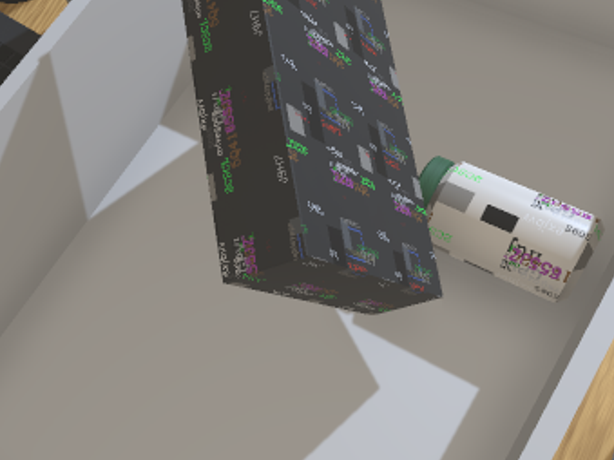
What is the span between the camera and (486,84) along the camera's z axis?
2.359ft

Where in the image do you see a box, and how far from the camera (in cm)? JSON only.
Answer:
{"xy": [294, 86], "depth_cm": 46.3}

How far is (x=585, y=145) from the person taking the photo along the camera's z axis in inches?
26.93

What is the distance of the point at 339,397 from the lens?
594 millimetres

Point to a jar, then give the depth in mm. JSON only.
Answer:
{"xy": [508, 229], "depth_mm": 583}

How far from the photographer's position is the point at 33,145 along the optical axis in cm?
57.4

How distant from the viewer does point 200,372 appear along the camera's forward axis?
60.9cm

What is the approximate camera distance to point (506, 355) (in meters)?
0.604

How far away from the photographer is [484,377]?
0.597 metres
